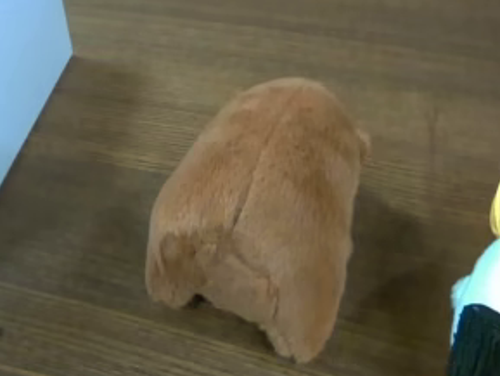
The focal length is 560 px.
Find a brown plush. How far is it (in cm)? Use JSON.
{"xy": [250, 239], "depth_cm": 19.6}
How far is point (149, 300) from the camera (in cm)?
25.5
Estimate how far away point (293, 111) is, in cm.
20.9
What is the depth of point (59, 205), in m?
0.30
